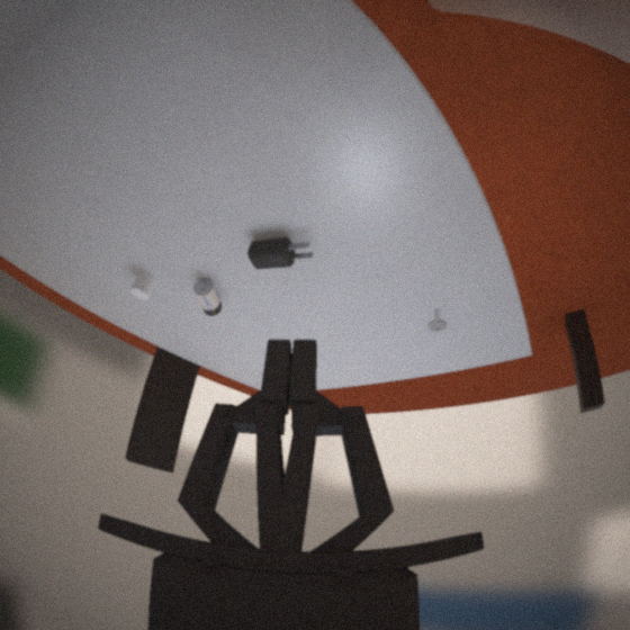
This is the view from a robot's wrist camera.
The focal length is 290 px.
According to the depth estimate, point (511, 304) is 28 centimetres from the camera.
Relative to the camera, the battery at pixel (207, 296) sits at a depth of 32 centimetres.
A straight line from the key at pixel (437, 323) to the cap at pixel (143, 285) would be 37 centimetres long.
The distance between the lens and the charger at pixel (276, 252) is 24 centimetres.
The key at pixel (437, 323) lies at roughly 34 centimetres from the camera.
